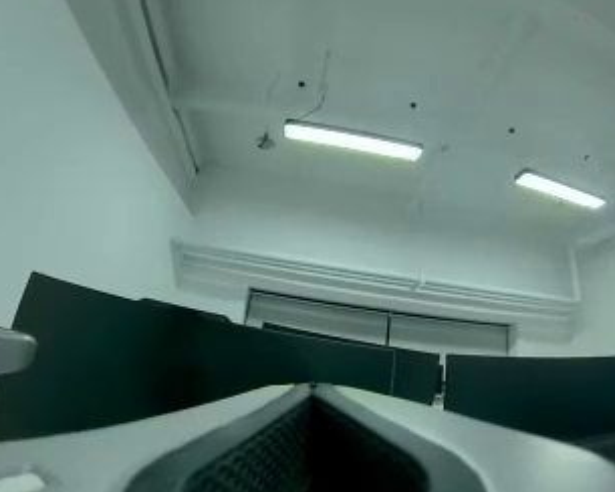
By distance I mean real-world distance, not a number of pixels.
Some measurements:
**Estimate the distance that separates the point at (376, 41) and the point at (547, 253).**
Around 3.7 m

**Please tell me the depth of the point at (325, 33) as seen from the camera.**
Around 2.2 m

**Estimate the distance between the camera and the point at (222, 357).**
Around 0.3 m

